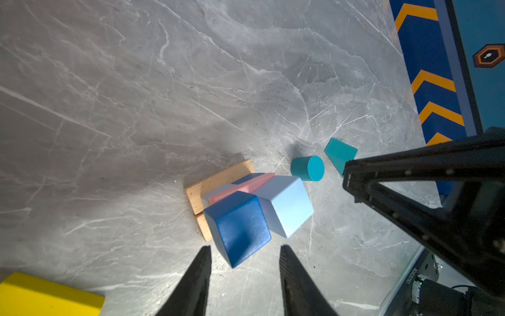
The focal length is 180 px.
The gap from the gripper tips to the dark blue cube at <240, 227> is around 1.5cm.
